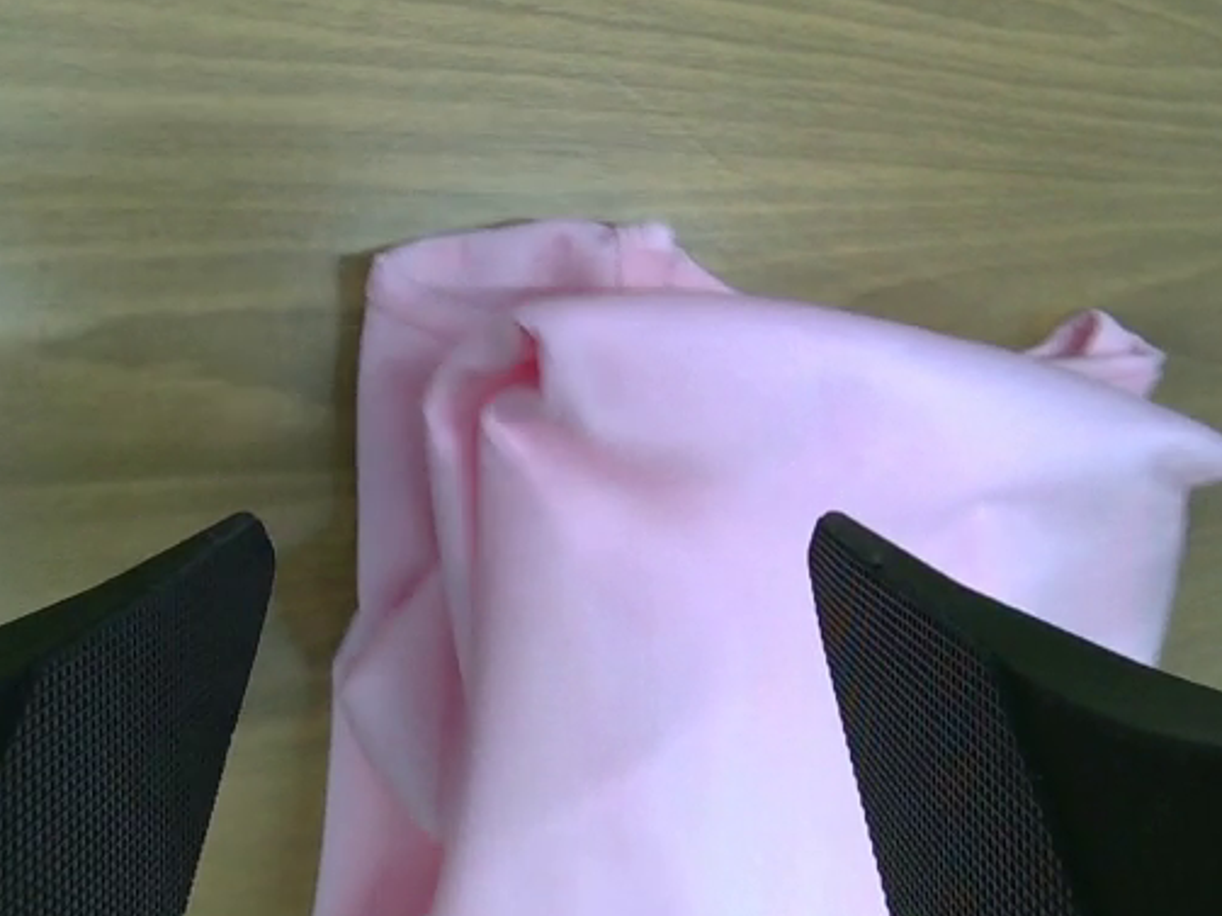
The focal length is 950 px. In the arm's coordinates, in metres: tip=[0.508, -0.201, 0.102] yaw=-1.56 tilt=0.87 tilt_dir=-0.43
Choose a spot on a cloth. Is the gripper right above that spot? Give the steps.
Cloth: pixel (727, 414)
Going straight down, the gripper lands at: (439, 487)
Offset right in the picture ~ 0.061 m
Offset up in the picture ~ 0.013 m
Picture right, in the arm's axes = (cos(yaw), sin(yaw)) = (cos(-1.56), sin(-1.56)) = (0.011, -1.000)
Picture up, in the arm's axes = (-sin(yaw), cos(yaw)) = (1.000, 0.011)
Move = offset right * picture right + offset up * picture up = 0.061 * (0.011, -1.000) + 0.013 * (1.000, 0.011) = (0.014, -0.061) m
Goal = tip + move = (0.508, -0.201) + (0.014, -0.061) = (0.522, -0.262) m
Length of the move = sqrt(0.014**2 + (-0.061)**2) = 0.063 m
Lined up (within 0.02 m)? 0.063 >= 0.02, so no
